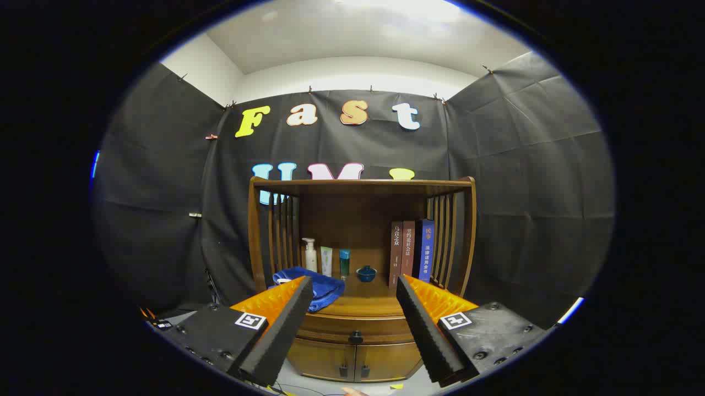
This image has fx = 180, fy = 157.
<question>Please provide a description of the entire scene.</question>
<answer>A wide-angle view, bordered by black, shows a wooden cabinet with an open shelf holding toiletries, books and a crumpled blue cloth. Behind it, dark sheets cover the walls and bear large colourful letters, while a pale ceiling is visible above. The two jaws of a gripper, with orange parts and square black-and-white markers, extend into the foreground.</answer>
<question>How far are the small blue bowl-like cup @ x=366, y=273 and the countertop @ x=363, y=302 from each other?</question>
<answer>approximately 17.8 cm</answer>
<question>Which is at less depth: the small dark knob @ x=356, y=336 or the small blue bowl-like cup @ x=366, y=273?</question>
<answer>the small dark knob</answer>
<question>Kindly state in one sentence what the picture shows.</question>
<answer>The picture shows a gripper in front of a wooden cabinet that holds books and assorted small items, with dark sheeting and colourful letters behind it.</answer>
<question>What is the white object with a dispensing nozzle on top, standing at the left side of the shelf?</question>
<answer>A pump bottle</answer>
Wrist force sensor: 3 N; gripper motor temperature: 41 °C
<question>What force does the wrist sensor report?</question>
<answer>The wrist sensor reports a force of 3 N.</answer>
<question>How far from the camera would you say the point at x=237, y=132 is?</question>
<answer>approximately 143.6 cm</answer>
